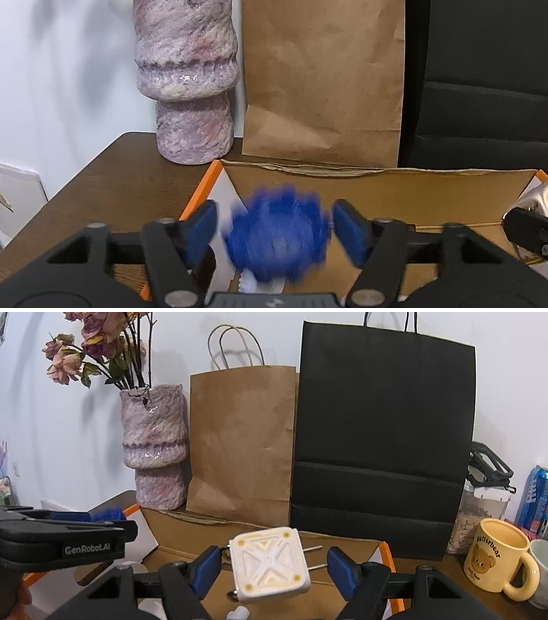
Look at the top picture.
Of the two, the brown paper bag at (323, 56) and the cardboard box at (385, 184), the one nearest the camera is the cardboard box.
Of the two, the black paper bag at (496, 48) and the blue ribbed cap at (278, 242), the one nearest the camera is the blue ribbed cap.
For the blue ribbed cap at (278, 242), the width is 4.8 centimeters.
